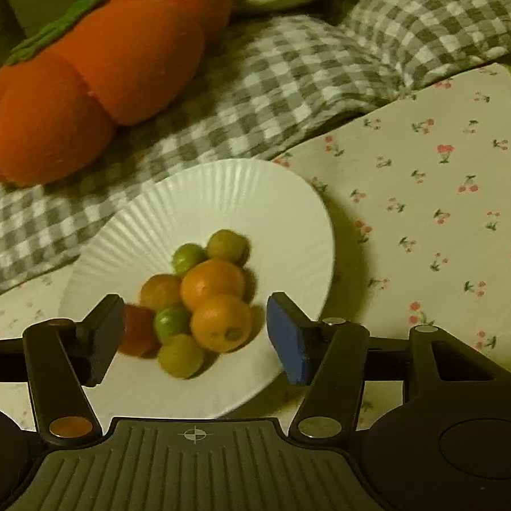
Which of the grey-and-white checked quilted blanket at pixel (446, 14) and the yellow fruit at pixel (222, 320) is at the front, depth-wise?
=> The yellow fruit
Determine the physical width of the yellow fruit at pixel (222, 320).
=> Around 3.6 cm
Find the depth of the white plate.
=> Around 30.7 cm
